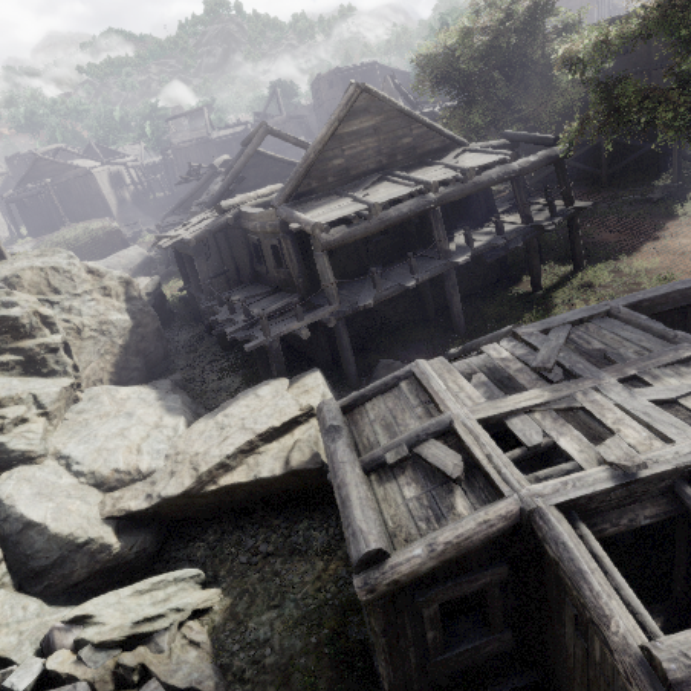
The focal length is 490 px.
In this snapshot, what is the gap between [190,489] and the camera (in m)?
10.7

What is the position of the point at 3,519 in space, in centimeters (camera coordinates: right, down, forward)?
(-722, 366, 1005)

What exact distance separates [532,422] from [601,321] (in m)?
3.94

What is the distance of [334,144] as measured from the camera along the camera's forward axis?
17.1 meters

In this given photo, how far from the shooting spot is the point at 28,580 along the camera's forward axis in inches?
390

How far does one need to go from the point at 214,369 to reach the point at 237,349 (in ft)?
5.75

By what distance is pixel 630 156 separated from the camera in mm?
29592

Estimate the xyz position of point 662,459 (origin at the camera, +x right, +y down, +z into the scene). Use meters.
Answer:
(4.15, 1.49, 6.54)

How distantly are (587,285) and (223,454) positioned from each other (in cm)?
1568

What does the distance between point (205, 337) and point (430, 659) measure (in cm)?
1864

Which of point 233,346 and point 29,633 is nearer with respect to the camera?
point 29,633

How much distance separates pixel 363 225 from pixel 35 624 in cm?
1291

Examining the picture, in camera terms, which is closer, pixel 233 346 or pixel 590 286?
pixel 590 286

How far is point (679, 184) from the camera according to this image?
24.6m

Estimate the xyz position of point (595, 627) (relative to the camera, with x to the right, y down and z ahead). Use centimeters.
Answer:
(263, 298, 522)

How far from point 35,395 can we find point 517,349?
12075mm

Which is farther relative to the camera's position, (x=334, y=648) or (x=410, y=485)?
(x=334, y=648)

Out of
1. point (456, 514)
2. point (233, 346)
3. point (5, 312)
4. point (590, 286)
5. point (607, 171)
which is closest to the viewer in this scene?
point (456, 514)

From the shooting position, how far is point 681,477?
6.47 metres

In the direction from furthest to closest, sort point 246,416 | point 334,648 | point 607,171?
point 607,171
point 246,416
point 334,648

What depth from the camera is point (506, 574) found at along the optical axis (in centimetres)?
663

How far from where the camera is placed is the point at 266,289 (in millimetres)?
18907

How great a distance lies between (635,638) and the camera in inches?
194
